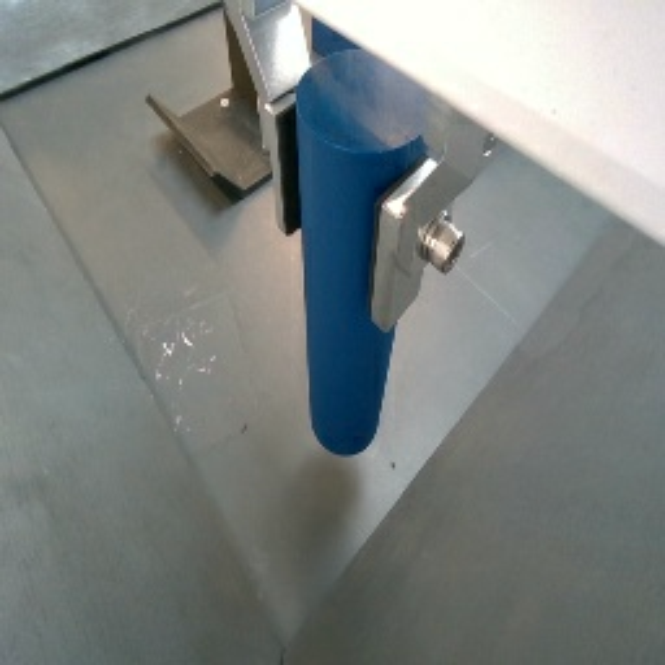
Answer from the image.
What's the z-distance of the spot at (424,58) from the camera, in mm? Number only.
73
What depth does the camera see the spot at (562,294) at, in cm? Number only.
32.9
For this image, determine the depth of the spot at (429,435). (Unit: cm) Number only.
28.6
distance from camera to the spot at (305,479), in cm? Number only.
27.0
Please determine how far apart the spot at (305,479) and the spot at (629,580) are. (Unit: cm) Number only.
17.5
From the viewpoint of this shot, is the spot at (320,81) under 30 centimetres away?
yes
